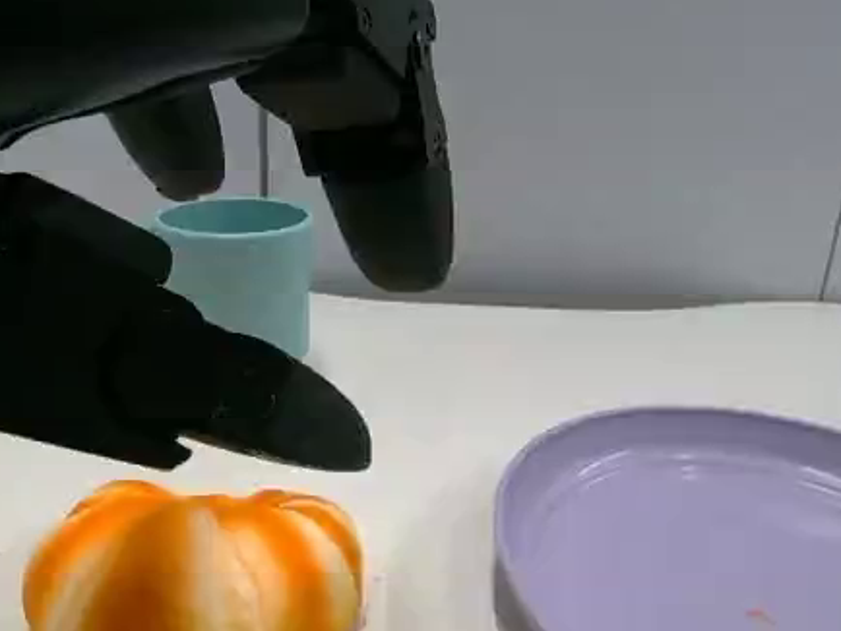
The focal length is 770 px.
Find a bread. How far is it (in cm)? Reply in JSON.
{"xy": [196, 591], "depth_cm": 20.7}
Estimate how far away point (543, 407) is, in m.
0.385
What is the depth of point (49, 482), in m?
0.331
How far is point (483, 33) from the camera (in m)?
0.492
